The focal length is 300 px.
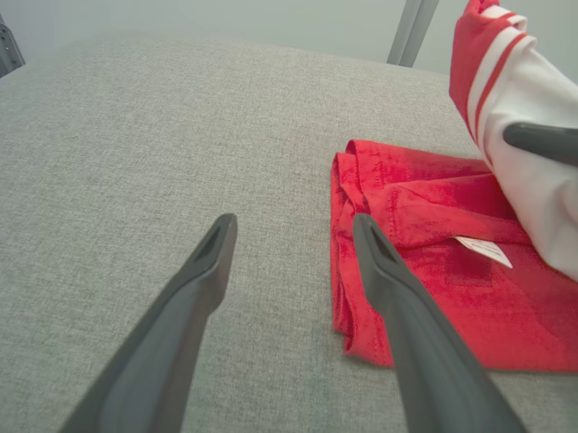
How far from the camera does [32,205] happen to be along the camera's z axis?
0.555ft

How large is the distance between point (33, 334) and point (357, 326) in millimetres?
150

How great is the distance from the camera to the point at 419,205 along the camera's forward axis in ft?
0.519

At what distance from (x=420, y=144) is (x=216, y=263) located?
0.222 m

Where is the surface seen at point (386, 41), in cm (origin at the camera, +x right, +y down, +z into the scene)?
(22.9, -40.9, 65.8)

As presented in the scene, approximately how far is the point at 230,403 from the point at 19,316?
0.108 m

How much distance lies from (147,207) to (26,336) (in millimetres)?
84

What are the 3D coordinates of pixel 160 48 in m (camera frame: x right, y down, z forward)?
(-0.153, -0.202, 0.338)

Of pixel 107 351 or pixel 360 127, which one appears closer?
pixel 107 351

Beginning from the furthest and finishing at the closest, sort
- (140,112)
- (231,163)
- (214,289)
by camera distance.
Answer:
(140,112)
(231,163)
(214,289)

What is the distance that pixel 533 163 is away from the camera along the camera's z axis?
13.8 centimetres

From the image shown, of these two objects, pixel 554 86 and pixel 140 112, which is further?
pixel 140 112

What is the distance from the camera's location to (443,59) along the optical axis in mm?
683

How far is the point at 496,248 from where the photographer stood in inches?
6.16

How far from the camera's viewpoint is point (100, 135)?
0.700ft

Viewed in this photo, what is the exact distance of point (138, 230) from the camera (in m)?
0.167

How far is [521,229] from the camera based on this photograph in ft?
0.546

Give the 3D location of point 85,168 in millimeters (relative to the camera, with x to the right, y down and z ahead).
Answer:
(-135, -32, 191)

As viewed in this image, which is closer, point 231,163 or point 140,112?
point 231,163

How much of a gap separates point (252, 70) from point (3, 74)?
843 mm

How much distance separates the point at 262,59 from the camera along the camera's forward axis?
33.9 cm

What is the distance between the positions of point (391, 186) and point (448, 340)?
0.392 feet

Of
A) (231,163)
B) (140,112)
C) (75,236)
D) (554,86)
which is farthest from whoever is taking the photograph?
(140,112)
